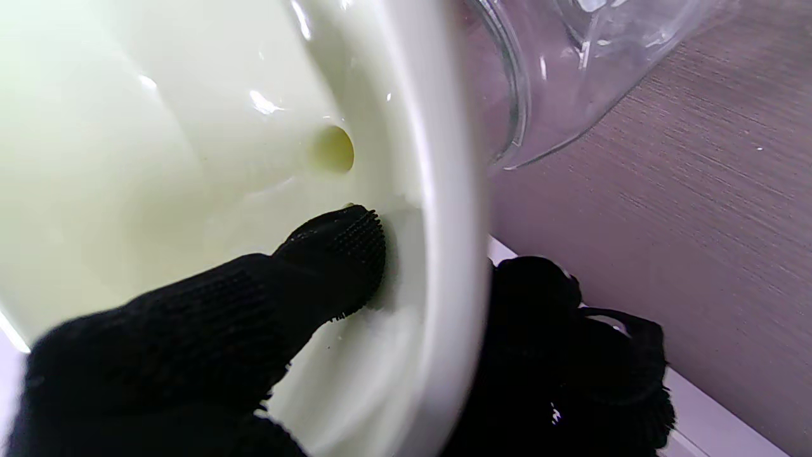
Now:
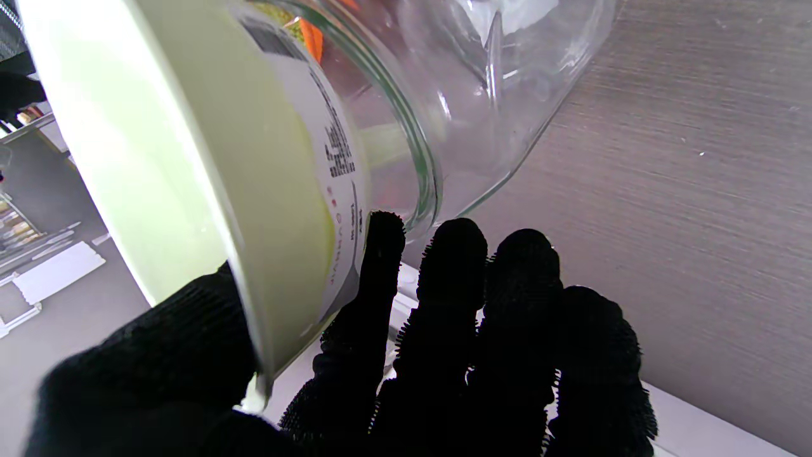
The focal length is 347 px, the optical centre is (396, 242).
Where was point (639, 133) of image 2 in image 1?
[707, 119]
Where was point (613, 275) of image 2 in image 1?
[647, 249]
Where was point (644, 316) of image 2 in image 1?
[665, 291]
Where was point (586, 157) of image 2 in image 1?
[652, 133]
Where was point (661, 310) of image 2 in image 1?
[683, 288]
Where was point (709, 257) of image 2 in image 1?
[740, 246]
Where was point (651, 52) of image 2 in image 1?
[739, 45]
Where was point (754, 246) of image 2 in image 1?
[784, 243]
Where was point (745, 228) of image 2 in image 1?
[780, 224]
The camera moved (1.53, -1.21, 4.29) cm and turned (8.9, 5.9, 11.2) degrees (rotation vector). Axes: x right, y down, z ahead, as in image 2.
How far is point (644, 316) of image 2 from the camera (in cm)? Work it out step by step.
Same point in image 1: (665, 291)
Lens distortion: small
Without the rotation = (665, 291) rotated by (-8.9, -5.9, -11.2) degrees = (626, 294)
Parallax in y = 294 - 316 = -22 px
Pixels from centre = 294 - 242 = 52 px
Depth = (focal length × move down - pixels from centre × move ahead) / parallax = (347 × (-1.21) - 52 × 4.29) / (-22) = (-419.87 - 223.08) / (-22) = -642.95 / (-22) = 29.2 cm
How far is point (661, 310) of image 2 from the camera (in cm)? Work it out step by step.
Same point in image 1: (683, 288)
Lens distortion: small
Without the rotation = (683, 288) rotated by (-8.9, -5.9, -11.2) degrees = (640, 287)
Parallax in y = 287 - 310 = -23 px
Pixels from centre = 287 - 242 = 45 px
Depth = (focal length × move down - pixels from centre × move ahead) / parallax = (347 × (-1.21) - 45 × 4.29) / (-23) = (-419.87 - 193.05) / (-23) = -612.92 / (-23) = 26.6 cm
